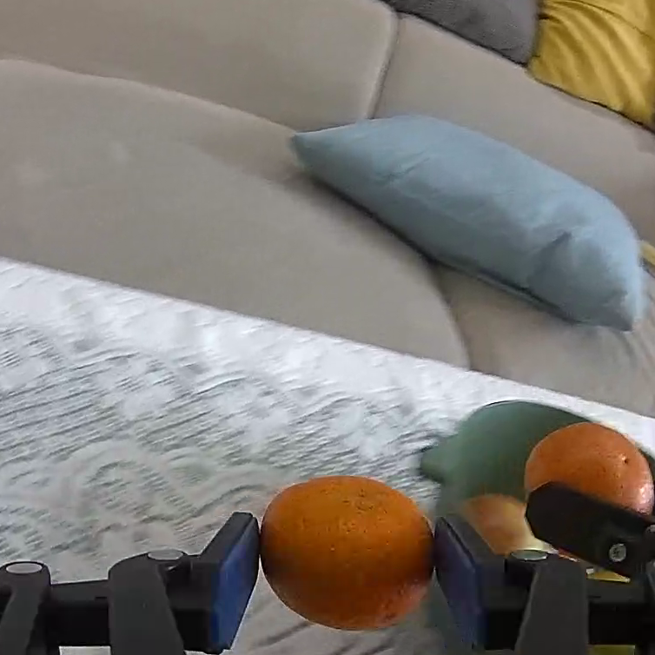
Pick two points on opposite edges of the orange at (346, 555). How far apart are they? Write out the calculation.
True span ≈ 3.5 cm
Edges: (346, 476), (346, 629)
Span in pixels = 629 − 476 = 153 px
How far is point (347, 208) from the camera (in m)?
0.76
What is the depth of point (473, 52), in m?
1.17
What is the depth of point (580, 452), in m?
0.20
